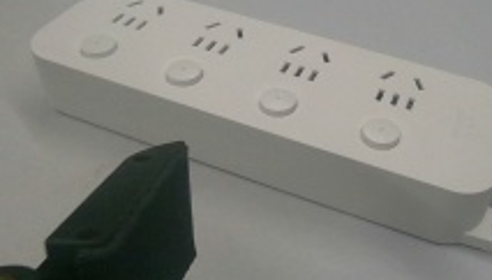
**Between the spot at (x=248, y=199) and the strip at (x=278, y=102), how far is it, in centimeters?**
about 4.1 centimeters

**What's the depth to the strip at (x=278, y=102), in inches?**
about 7.7 inches

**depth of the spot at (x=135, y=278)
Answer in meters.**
about 0.074 meters

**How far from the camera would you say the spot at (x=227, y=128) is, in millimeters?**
about 196 millimeters

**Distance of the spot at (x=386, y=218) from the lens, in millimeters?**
about 188 millimeters

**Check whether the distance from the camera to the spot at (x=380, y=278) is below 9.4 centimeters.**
no

